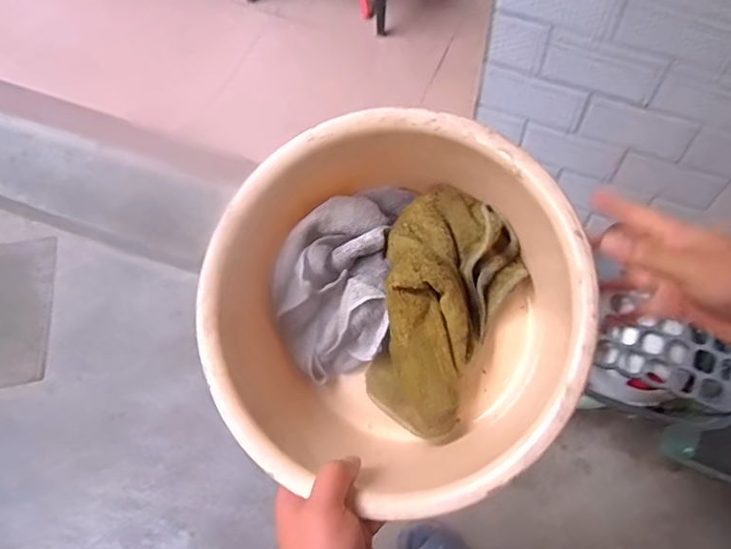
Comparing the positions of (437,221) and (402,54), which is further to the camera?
(402,54)

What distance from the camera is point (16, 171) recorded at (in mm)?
1986

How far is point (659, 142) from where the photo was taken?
107.3cm

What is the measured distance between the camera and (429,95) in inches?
78.54

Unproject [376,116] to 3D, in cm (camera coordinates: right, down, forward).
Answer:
(1.2, -12.4, 45.9)

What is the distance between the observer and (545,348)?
0.508 metres

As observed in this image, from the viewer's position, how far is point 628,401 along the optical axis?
991 mm

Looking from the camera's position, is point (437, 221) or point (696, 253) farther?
point (437, 221)

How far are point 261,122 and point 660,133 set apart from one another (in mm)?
1339

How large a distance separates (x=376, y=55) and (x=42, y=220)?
1.269m

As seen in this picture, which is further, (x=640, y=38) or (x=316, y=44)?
(x=316, y=44)

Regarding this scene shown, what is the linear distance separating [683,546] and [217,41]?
2.200 metres

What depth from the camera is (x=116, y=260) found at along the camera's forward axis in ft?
6.577

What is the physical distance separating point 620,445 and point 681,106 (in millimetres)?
965

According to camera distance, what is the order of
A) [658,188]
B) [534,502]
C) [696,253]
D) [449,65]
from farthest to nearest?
[449,65] → [534,502] → [658,188] → [696,253]

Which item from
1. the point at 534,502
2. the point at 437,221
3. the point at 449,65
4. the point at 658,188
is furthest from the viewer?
the point at 449,65

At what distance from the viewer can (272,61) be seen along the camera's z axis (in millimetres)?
2032

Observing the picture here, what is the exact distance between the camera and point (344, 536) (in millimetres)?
379

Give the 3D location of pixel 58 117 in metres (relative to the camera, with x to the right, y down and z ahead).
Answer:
(-1.045, -0.535, 2.129)

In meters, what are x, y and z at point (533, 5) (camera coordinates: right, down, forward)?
(0.292, -0.458, 0.976)

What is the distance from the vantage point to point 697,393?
927mm

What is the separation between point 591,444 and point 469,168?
131.9cm

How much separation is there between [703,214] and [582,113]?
35.8 centimetres
